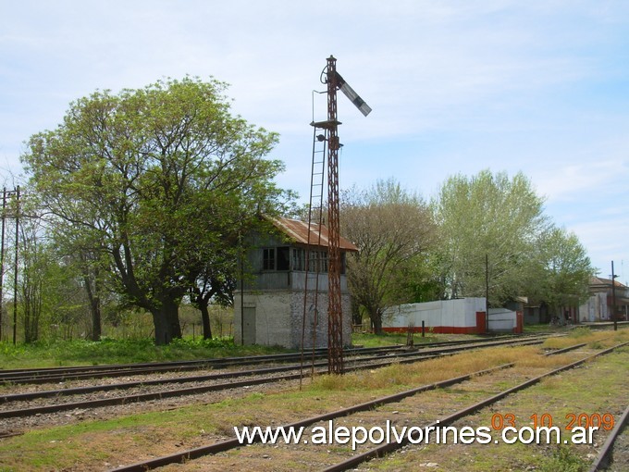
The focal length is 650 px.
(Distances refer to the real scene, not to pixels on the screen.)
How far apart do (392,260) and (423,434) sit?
39.3 metres

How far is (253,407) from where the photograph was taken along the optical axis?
40.9 ft

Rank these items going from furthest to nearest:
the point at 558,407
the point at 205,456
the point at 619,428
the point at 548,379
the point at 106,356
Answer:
the point at 106,356
the point at 548,379
the point at 558,407
the point at 619,428
the point at 205,456

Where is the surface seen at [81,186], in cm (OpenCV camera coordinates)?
(-969, -206, 2714)

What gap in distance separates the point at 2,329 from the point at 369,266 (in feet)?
82.3

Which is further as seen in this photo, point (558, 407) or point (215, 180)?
point (215, 180)

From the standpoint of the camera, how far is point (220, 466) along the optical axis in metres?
8.10

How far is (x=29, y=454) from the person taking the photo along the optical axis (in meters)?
8.30

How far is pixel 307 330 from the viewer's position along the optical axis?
1347 inches

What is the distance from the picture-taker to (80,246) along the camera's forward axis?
28188mm

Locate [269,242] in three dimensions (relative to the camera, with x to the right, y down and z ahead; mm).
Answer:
(-2328, 312, 33812)

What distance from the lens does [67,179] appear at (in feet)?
93.7

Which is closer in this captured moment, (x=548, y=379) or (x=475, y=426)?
(x=475, y=426)

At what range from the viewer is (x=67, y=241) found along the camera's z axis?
27859 mm

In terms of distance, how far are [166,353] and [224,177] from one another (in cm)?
953

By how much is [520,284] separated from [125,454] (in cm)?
5347

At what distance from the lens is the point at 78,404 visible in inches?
511

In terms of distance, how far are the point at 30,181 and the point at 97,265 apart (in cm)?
490

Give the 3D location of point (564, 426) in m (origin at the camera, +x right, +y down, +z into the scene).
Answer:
(4.25, 3.23, 11.06)

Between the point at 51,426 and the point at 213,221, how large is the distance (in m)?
19.4

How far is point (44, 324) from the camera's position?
34031 millimetres

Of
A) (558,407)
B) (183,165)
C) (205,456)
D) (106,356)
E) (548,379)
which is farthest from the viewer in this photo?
(183,165)

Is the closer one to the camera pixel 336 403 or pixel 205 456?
pixel 205 456
